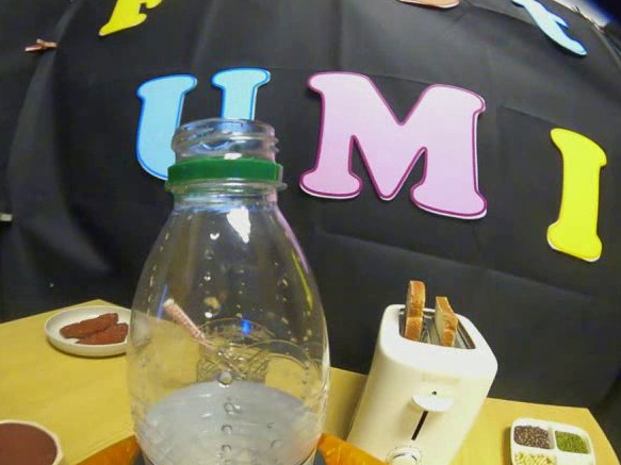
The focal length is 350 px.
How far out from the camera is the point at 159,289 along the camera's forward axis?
3.32 inches

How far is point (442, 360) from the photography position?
0.262 m

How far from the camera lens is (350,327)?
619 mm

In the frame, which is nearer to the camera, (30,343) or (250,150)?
(250,150)

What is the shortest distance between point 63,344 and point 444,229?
0.676 meters

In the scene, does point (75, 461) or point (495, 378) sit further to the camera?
point (495, 378)

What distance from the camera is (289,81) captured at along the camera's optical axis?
0.650 m

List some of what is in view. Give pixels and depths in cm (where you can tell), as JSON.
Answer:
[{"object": "uncapped water bottle", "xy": [228, 342]}, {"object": "cup", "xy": [10, 455], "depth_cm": 12.0}]

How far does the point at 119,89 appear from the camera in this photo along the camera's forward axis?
73.5 centimetres

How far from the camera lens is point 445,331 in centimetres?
31.8

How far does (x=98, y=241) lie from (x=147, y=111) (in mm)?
387

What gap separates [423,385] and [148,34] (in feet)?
3.389

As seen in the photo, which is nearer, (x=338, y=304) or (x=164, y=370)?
(x=164, y=370)

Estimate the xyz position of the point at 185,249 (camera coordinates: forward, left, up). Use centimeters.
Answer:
(8.7, 3.2, -0.5)

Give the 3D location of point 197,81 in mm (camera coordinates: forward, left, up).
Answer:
(689, 225, 400)

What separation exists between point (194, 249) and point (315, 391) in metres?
0.059

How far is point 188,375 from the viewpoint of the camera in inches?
3.07

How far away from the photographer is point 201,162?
0.090 m
